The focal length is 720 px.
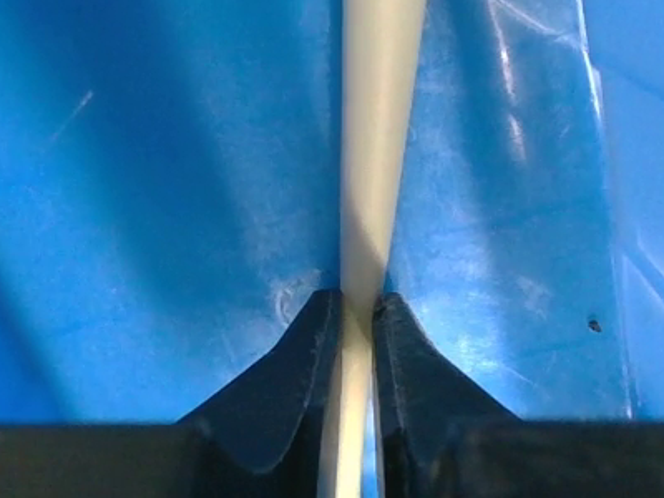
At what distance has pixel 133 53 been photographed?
12.9 cm

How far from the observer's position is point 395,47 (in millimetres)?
120

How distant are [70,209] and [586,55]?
4.04 inches

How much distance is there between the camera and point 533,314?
154 mm

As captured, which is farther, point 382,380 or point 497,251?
point 497,251

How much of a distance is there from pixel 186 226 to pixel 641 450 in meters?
0.120

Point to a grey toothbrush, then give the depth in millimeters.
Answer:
(389, 63), 121 millimeters

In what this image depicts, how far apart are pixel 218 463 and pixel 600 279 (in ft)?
0.416

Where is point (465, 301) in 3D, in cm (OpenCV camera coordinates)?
(2.9, 1.1, 15.3)

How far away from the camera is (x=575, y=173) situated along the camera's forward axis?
0.456 ft

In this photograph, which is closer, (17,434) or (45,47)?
(17,434)

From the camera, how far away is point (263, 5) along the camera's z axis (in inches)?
4.91

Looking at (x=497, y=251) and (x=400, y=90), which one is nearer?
(x=400, y=90)

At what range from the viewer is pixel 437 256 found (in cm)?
14.8

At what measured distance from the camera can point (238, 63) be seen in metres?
0.129

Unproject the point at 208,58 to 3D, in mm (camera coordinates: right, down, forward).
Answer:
(-22, -34, 129)

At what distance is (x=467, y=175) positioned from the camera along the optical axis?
0.458 feet

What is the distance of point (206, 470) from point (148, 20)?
0.344 feet
